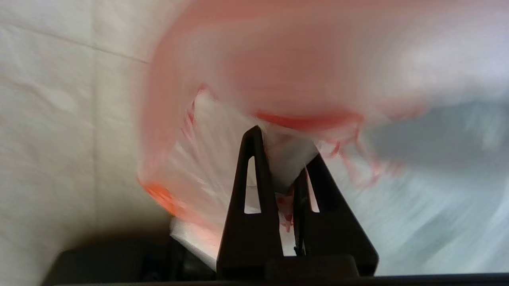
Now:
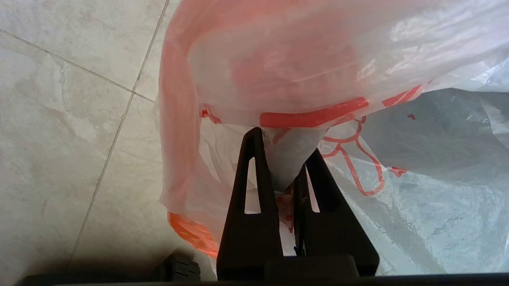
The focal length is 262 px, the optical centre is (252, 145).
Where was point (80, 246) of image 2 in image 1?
[101, 218]
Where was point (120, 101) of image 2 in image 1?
[86, 60]
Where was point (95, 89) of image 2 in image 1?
[56, 52]
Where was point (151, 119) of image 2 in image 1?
[124, 75]
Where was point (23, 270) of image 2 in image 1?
[58, 246]
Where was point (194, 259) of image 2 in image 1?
hidden
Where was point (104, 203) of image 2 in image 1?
[108, 173]
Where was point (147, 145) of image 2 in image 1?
[129, 104]
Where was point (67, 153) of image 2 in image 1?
[54, 129]
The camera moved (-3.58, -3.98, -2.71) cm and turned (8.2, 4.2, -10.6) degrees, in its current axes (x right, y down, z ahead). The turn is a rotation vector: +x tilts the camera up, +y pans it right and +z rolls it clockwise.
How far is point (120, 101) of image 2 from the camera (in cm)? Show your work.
Match in image 1: (86, 60)
Lens distortion: small
With the camera's turn undone = (86, 60) rotated by (-8.2, -4.2, 10.6) degrees = (82, 66)
Parallax in x = 82 - 120 = -38 px
Pixels from centre = 82 - 252 = -170 px
Depth = (focal length * move right - pixels from centre * move ahead) / parallax = (262 * (-3.58) - (-170) * (-2.71)) / (-38) = (-937.96 - 460.7) / (-38) = -1398.66 / (-38) = 36.8 cm
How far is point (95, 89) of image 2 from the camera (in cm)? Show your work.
Match in image 1: (56, 52)
Lens distortion: small
With the camera's turn undone = (56, 52) rotated by (-8.2, -4.2, 10.6) degrees = (53, 53)
Parallax in x = 53 - 95 = -42 px
Pixels from centre = 53 - 252 = -199 px
Depth = (focal length * move right - pixels from centre * move ahead) / parallax = (262 * (-3.58) - (-199) * (-2.71)) / (-42) = (-937.96 - 539.29) / (-42) = -1477.25 / (-42) = 35.2 cm
